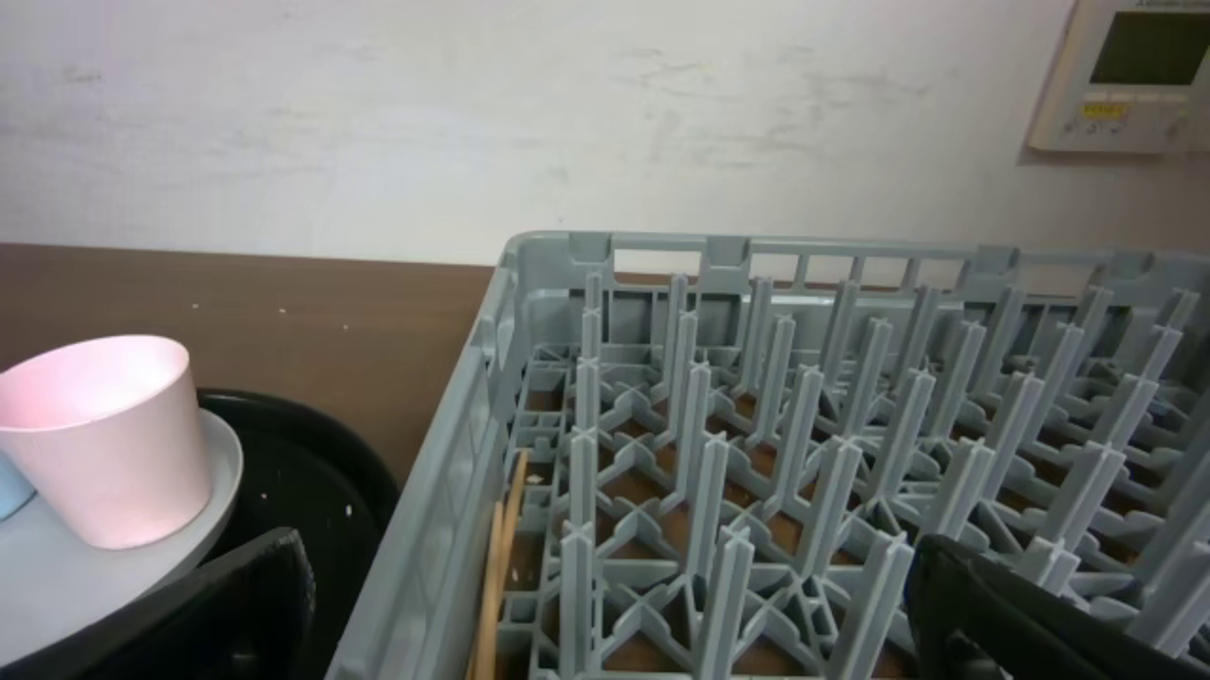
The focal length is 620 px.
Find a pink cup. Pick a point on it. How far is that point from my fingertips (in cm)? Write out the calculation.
Where the fingertips would meet: pixel (598, 562), depth ≈ 9.5 cm
Pink cup: pixel (103, 444), depth ≈ 25.6 cm
Forward = object depth − fingertip depth = 25.6 − 9.5 = 16.1 cm
Right of the fingertips ≈ -20.9 cm
Down from the fingertips ≈ 1.0 cm
Straight-line distance = √(forward² + right² + down²) = √(16.1² + (-20.9)² + 1.0²) = 26.4 cm
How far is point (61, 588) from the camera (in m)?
0.28
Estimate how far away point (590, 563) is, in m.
0.21
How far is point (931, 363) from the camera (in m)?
0.45
